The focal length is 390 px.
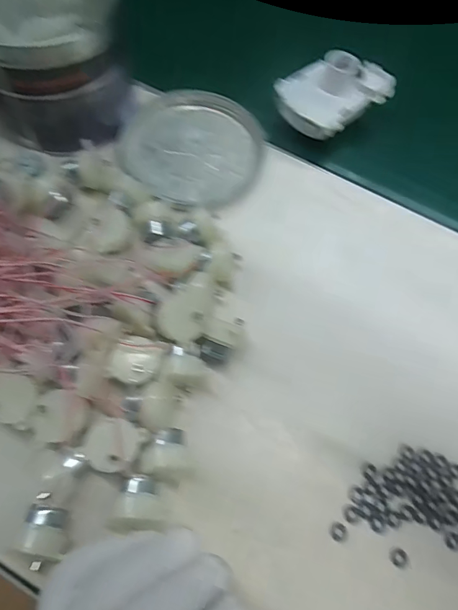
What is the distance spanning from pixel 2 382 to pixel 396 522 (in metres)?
0.271

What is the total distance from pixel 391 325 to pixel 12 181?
1.059 ft

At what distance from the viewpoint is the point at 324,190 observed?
14.26 inches

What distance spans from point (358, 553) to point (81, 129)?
16.00 inches

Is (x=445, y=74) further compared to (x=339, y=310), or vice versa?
(x=445, y=74)

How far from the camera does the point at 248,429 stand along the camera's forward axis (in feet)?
0.928

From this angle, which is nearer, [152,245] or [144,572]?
[144,572]

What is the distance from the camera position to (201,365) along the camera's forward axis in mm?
280

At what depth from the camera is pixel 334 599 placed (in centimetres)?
24.2

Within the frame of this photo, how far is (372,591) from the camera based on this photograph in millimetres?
245

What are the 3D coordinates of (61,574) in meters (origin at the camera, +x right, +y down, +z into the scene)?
(-0.086, 0.139, 0.203)

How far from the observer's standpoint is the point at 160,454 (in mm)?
245

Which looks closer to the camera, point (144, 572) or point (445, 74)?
point (144, 572)

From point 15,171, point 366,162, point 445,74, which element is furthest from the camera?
point 366,162

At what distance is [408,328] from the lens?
334 millimetres

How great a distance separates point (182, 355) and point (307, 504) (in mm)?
131

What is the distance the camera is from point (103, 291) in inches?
10.47

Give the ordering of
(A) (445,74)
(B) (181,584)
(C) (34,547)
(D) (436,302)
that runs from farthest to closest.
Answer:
(A) (445,74), (D) (436,302), (C) (34,547), (B) (181,584)

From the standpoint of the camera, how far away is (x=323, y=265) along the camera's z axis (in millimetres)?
350

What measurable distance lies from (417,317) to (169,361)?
0.701ft

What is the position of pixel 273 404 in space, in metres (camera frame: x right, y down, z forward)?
(0.033, 0.075, 0.298)

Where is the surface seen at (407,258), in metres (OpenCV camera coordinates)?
(0.156, -0.041, 0.346)
